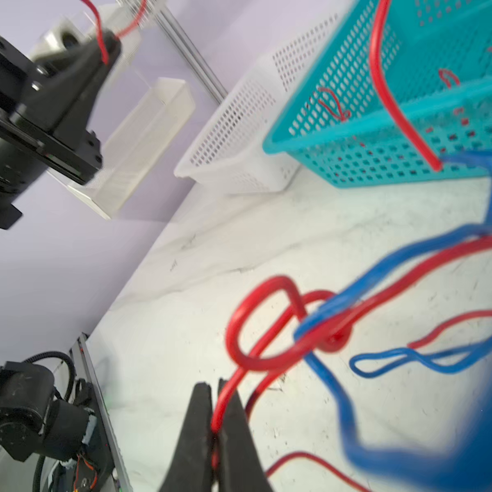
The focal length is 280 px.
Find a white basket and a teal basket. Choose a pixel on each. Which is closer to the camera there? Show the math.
White basket: pixel (133, 149), depth ≈ 56.1 cm
Teal basket: pixel (439, 33), depth ≈ 38.8 cm
Comparison: 38.8 < 56.1
Closer: teal basket
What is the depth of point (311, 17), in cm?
53.3
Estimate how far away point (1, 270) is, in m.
0.597
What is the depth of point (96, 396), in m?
0.459
